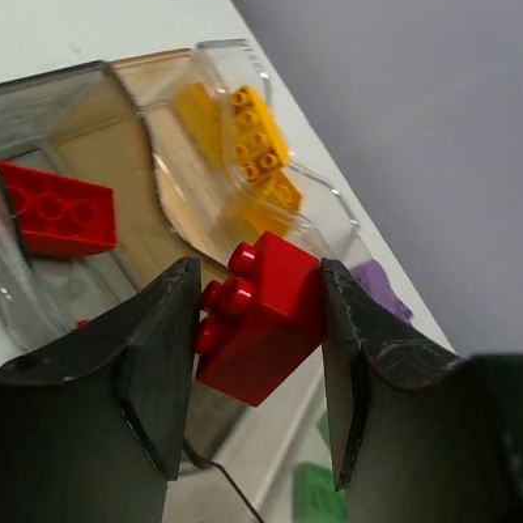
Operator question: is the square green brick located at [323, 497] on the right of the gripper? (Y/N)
Y
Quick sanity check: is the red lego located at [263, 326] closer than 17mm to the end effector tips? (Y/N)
N
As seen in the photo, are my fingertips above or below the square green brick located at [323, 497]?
above
